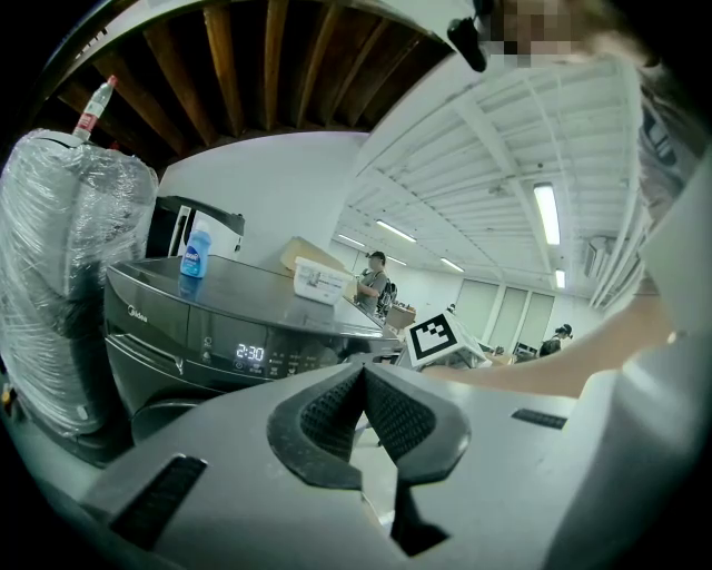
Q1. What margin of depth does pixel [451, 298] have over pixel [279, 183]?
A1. about 3.53 m

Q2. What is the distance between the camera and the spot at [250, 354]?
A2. about 0.22 m

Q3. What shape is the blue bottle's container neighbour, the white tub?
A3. The white tub is roughly rectangular, with sides that taper toward the bottom.

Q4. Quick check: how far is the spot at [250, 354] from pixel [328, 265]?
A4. about 0.94 m

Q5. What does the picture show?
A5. A gripper's wide-angle view of a dark Midea washing machine with a blue bottle and a white tub on top, beside a plastic-wrapped object, in a bright room with several people.

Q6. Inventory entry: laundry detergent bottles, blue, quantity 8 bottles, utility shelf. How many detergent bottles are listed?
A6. The entry lists 8 bottles.

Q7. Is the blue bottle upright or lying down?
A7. Upright

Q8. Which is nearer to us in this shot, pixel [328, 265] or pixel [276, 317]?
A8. pixel [276, 317]

